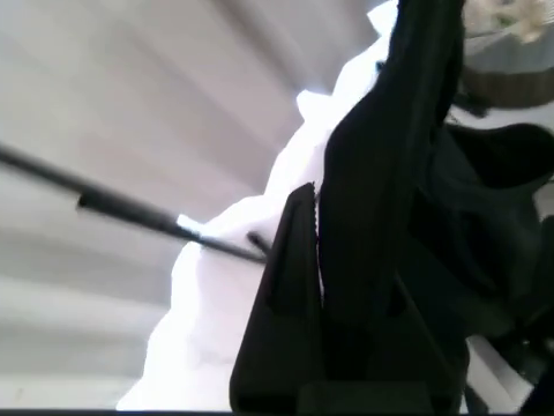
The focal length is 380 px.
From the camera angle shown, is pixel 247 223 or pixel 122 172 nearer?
pixel 122 172

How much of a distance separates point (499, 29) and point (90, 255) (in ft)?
3.783

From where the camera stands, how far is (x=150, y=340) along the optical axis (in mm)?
1267

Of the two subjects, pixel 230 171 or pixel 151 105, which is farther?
pixel 230 171

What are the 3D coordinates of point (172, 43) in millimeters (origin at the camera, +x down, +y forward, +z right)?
(-398, 910, -253)

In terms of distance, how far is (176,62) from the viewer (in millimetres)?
941

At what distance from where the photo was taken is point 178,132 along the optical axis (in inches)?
40.89

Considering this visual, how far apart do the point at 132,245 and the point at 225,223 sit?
0.310 m

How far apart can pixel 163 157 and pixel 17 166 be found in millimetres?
585

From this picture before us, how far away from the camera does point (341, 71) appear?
1.299 meters

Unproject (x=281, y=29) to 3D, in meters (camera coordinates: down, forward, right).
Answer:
(-0.521, 1.093, 0.011)

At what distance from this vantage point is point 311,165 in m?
1.222

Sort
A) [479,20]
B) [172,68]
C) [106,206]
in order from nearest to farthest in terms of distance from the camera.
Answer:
[106,206] → [479,20] → [172,68]

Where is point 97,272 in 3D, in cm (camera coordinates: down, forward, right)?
(19.1, 112.2, -53.4)

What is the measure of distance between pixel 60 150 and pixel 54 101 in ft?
0.399

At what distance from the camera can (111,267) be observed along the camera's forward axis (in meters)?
1.148

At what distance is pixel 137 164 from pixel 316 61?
65.7 cm

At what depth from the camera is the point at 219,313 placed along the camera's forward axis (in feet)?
3.939

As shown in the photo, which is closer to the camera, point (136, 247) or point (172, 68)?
point (172, 68)

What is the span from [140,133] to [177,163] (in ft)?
0.510

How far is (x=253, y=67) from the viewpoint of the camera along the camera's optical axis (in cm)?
110.7

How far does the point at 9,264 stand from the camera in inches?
36.71

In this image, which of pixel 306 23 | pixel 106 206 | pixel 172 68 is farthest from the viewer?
pixel 306 23
